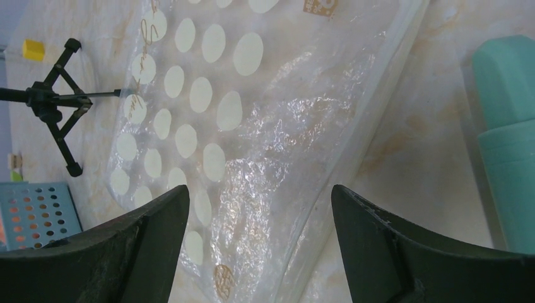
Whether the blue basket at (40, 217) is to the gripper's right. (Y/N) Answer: N
